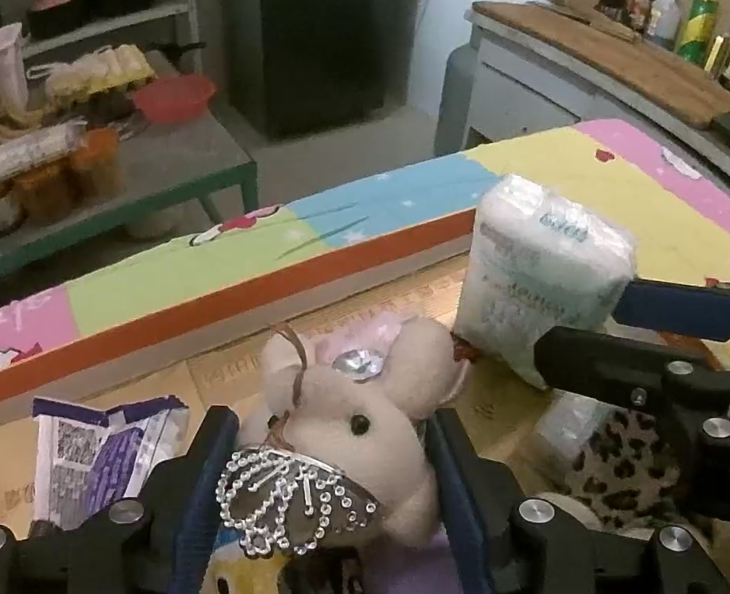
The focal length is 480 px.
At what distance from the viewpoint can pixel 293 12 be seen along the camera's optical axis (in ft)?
4.930

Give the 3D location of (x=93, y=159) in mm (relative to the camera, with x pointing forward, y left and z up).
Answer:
(666, 438, 224)

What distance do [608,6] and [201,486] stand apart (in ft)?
4.903

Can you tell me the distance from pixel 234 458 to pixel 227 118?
80.12 inches

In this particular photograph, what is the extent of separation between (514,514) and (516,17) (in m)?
1.082

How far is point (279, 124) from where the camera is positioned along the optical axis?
181.5 centimetres

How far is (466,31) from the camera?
1663 millimetres

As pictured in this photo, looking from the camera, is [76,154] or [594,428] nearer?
[594,428]

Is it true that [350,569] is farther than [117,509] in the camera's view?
Yes

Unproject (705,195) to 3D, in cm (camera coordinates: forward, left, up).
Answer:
(32.2, -28.7, 8.3)

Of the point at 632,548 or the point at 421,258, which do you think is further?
the point at 421,258

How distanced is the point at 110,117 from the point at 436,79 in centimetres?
145.6

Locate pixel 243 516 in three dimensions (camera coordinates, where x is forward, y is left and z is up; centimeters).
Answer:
(8.6, 2.3, -4.3)

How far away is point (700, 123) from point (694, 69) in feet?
1.424

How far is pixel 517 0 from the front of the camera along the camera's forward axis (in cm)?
139.8

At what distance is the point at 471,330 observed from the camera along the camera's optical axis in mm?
189

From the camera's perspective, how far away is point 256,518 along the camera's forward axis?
3.36 inches

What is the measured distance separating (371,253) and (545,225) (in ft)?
0.271

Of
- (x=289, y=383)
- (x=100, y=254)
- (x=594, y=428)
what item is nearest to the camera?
(x=289, y=383)

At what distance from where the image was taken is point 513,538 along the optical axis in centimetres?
7.4

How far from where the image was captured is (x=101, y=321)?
7.86 inches

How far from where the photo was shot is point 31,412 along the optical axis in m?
0.153

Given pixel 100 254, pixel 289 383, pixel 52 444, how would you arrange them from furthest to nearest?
pixel 100 254
pixel 52 444
pixel 289 383
